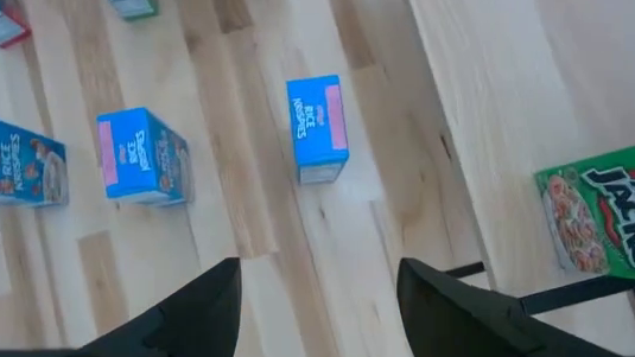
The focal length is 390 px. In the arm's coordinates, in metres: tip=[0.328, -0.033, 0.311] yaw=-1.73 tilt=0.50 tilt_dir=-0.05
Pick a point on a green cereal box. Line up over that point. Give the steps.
Green cereal box: pixel (602, 190)
Spot straight below the gripper: (313, 267)
Offset right in the image ≈ 0.164 m
Offset up in the image ≈ 0.046 m
Image right, in the arm's axes = (cos(yaw), sin(yaw)) = (cos(-1.73), sin(-1.73)) = (-0.159, -0.987)
Image up, in the arm's axes = (-sin(yaw), cos(yaw)) = (0.987, -0.159)
Move = offset right × image right + offset up × image up = 0.164 × (-0.159, -0.987) + 0.046 × (0.987, -0.159) = (0.019, -0.169) m
Target = tip + move = (0.328, -0.033) + (0.019, -0.169) = (0.347, -0.202) m
Distance to move = √(0.019² + (-0.169)²) = 0.170 m
Already lined up (within 0.02 m)? 0.170 ≥ 0.02, so no
